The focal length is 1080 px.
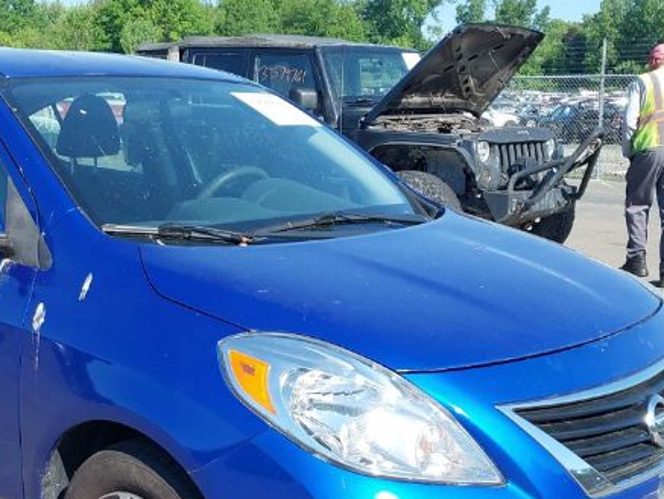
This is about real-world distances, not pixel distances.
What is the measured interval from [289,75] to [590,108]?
14.1 meters

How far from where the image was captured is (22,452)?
2.96 metres

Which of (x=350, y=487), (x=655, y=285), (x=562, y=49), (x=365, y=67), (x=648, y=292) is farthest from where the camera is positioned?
(x=562, y=49)

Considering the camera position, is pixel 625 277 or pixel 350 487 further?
pixel 625 277

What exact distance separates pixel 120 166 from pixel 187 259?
0.60 m

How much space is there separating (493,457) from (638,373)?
611mm

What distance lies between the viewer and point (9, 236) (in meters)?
3.04

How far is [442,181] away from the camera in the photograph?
947 centimetres

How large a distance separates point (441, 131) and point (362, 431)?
306 inches

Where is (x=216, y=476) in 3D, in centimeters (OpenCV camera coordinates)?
(-26, 52, 243)

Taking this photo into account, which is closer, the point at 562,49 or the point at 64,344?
the point at 64,344

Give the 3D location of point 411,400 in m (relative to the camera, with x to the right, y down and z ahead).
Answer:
(0.18, 0.34, 2.45)

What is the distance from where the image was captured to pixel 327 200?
3.69 m

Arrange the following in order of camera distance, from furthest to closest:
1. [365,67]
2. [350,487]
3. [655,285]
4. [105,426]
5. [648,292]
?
[365,67] > [655,285] > [648,292] > [105,426] > [350,487]

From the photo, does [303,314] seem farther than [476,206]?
No

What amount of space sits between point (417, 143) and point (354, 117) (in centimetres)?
102

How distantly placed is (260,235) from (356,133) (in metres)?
6.98

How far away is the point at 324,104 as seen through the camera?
10.4m

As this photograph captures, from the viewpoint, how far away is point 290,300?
2693 mm

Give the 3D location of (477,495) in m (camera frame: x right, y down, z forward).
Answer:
(0.32, 0.54, 2.39)

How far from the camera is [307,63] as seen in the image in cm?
1065

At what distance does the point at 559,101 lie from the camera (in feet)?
87.1

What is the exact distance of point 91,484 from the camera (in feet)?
9.06
